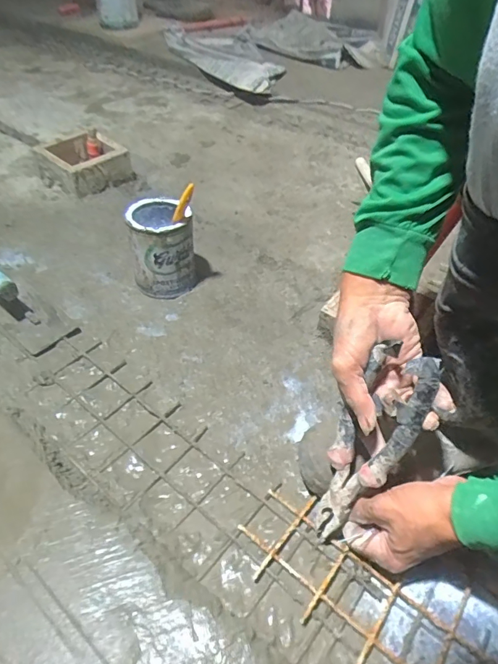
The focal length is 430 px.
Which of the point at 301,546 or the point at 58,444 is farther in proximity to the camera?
the point at 58,444

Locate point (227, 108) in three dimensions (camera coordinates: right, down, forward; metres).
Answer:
(-0.067, -0.707, 1.362)

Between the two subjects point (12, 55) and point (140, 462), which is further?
point (12, 55)

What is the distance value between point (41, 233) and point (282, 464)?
0.64m

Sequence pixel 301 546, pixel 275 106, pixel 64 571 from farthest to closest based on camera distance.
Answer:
pixel 275 106 → pixel 301 546 → pixel 64 571

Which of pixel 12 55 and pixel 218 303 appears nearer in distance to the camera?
pixel 218 303

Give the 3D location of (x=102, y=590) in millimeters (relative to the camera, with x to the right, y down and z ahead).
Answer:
(-132, 232, 386)

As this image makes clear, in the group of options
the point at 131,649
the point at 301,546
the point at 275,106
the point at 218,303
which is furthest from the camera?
the point at 275,106

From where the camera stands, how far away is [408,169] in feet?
1.24

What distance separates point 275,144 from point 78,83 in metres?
0.72

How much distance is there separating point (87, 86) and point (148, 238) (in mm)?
1094

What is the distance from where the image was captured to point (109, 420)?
544mm

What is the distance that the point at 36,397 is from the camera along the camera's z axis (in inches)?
21.98

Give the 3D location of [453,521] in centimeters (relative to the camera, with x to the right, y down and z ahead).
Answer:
(16.7, 15.5, 35.2)

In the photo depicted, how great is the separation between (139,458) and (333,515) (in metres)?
0.23

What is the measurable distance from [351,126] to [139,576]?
4.223 feet

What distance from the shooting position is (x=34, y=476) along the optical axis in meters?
0.46

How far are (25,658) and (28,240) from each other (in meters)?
0.67

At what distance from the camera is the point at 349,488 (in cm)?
41.9

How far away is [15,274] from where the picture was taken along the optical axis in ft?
2.37

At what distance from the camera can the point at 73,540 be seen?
41.5cm

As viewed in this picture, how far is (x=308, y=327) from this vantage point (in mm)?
698

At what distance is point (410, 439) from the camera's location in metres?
0.38
